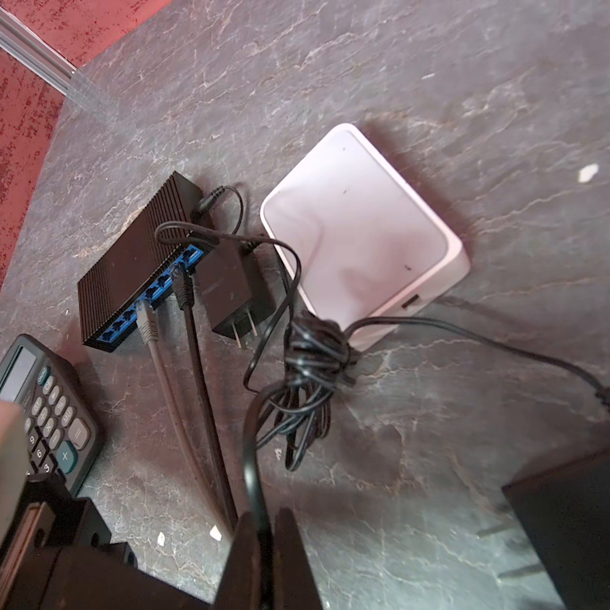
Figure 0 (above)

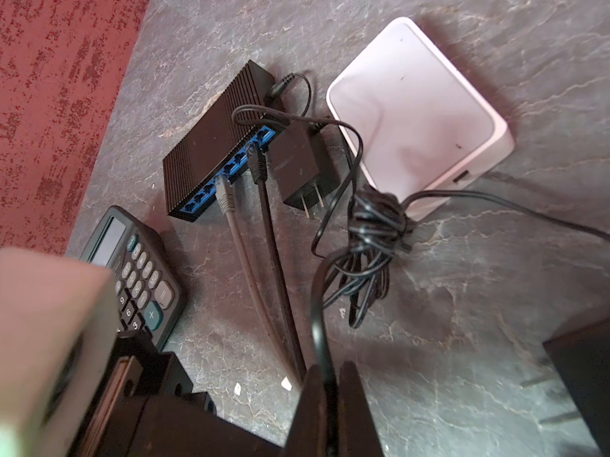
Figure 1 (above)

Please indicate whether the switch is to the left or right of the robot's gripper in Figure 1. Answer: Left.
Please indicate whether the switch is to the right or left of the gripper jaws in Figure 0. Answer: Left.
